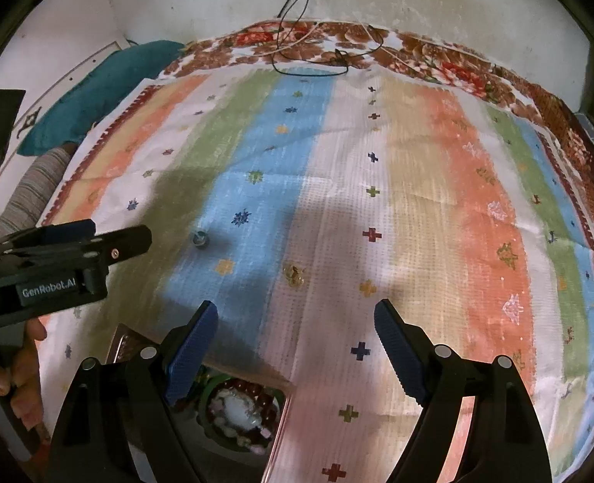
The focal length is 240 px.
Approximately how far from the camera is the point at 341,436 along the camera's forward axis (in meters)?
0.14

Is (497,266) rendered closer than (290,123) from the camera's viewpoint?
Yes

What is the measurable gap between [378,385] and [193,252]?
0.729 feet

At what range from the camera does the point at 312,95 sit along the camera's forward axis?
381mm

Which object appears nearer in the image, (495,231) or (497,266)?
(497,266)

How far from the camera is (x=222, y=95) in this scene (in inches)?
16.33

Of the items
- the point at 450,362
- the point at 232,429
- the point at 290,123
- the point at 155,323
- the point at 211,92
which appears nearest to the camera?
the point at 450,362

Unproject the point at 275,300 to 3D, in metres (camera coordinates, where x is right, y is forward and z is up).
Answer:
(-0.019, 0.207, -0.053)

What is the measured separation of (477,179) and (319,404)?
346 mm

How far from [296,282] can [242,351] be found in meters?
0.08

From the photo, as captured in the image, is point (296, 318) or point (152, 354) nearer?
point (152, 354)

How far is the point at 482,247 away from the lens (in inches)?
8.36

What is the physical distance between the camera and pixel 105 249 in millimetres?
91

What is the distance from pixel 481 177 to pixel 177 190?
0.44 metres

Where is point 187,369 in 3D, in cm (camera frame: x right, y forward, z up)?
(-4.2, 7.5, -4.9)

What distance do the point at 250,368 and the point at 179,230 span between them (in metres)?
0.17

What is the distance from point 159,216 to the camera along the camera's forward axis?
0.880 ft

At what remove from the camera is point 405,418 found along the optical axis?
141mm

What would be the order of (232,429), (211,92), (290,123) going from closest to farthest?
(232,429), (290,123), (211,92)

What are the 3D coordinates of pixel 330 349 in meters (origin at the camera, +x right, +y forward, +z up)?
(0.027, 0.181, -0.089)

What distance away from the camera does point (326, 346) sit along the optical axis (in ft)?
0.60

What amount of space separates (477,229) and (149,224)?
408 millimetres

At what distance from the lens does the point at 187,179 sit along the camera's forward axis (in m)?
0.30
